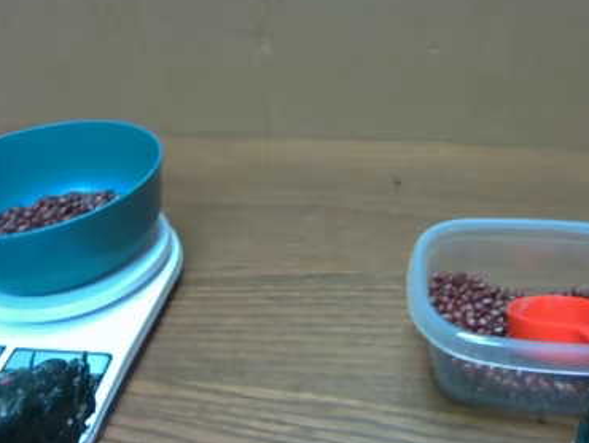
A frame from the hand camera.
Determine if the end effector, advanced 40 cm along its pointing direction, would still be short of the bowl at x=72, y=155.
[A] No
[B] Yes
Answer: [A]
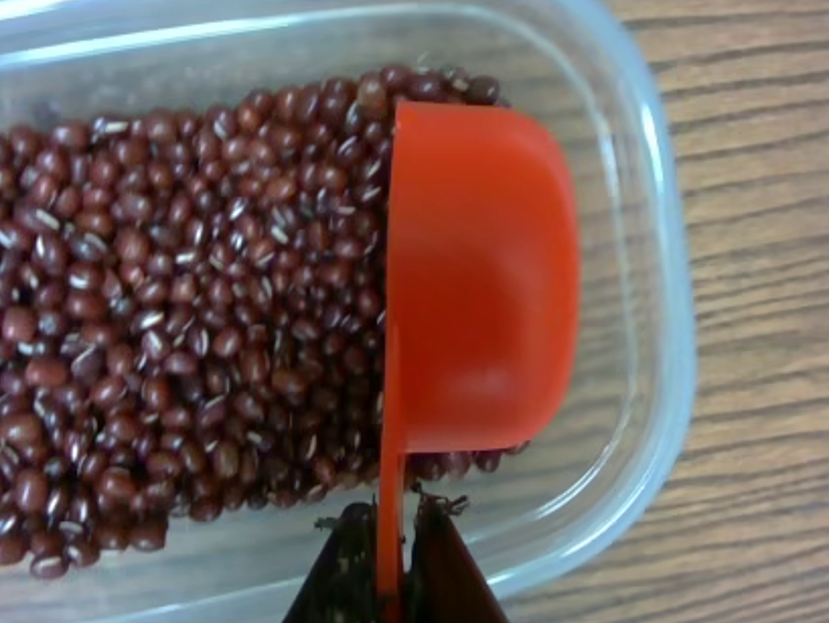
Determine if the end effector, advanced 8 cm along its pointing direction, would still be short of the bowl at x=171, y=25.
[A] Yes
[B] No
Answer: [A]
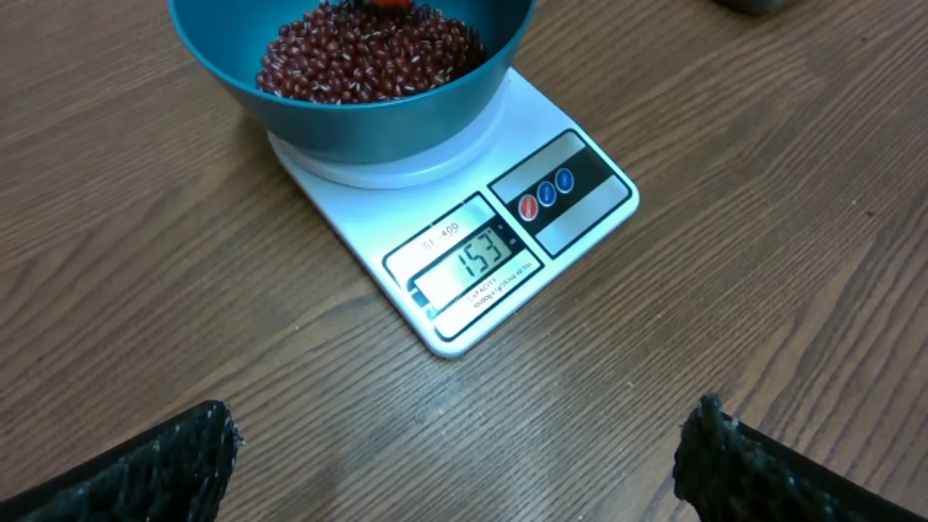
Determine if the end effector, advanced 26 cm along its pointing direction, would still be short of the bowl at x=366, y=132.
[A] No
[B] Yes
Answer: [A]
